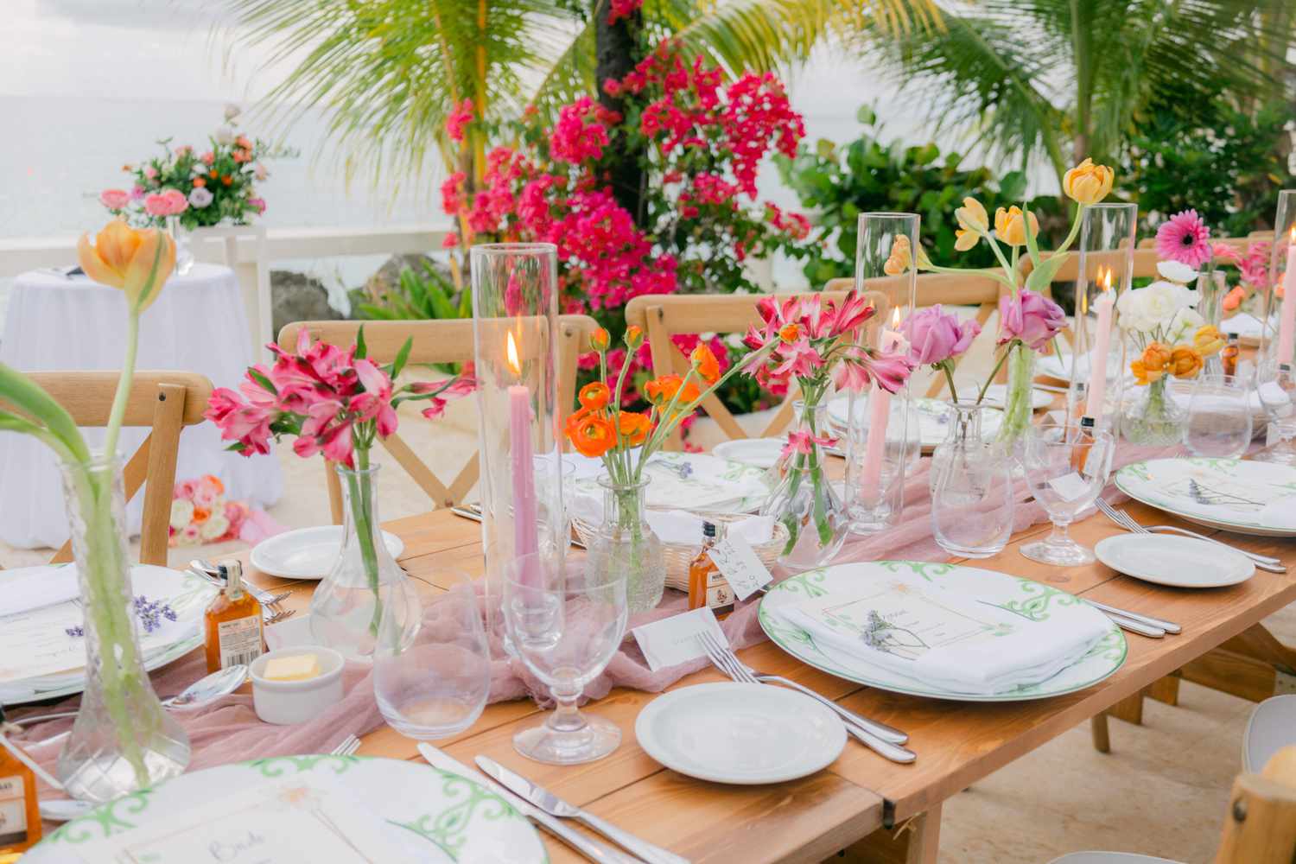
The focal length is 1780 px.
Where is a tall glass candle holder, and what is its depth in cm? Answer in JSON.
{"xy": [518, 402], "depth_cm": 139.1}
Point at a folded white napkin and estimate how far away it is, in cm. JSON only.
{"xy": [950, 635], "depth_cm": 150.9}
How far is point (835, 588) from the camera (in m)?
1.61
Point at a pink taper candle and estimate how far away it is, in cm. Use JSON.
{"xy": [521, 470], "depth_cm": 141.1}
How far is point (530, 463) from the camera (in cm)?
141.1
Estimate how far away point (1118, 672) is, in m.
1.48
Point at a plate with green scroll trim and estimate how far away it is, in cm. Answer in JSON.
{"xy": [938, 576], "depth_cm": 163.9}
